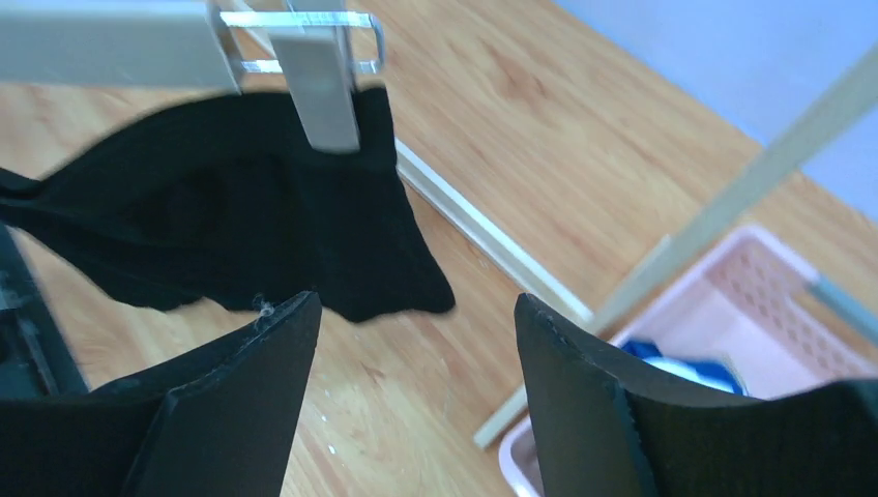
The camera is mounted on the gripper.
### So if I just push forward from here, do I pass within 30 mm of the clip seen at (326, 93)? Answer in JSON.
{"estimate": false}

### Tell me how much farther the gripper must advance to line up with the clip seen at (326, 93). I need it in millimetres. Answer in JSON.
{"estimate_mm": 58}

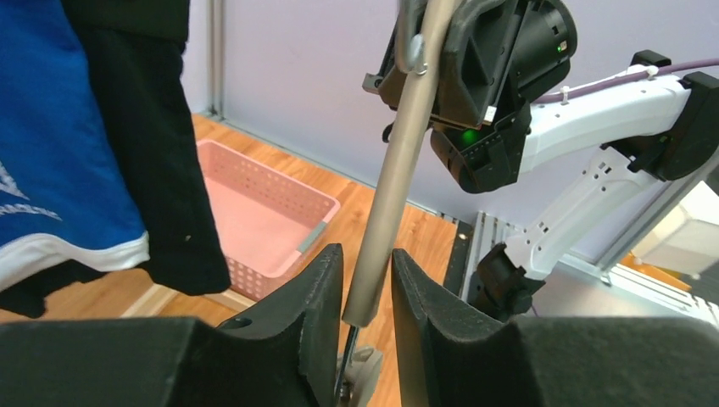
### So if I just push forward from here, do I pass within 17 mm of the bar seen at (398, 153)? Answer in JSON.
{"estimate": false}

### Tell me how much farther the gripper must advance to line up with the bar seen at (398, 153). I need it in millimetres. Answer in JSON.
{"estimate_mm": 16}

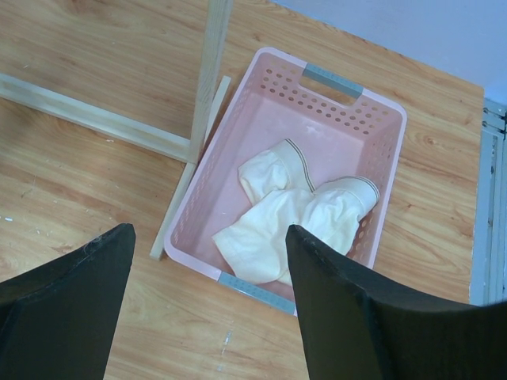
### Tell me how much farther the gripper must advance to line up with the pink basket seen at (366, 119). I need it in millimetres. Answer in JSON.
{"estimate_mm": 292}

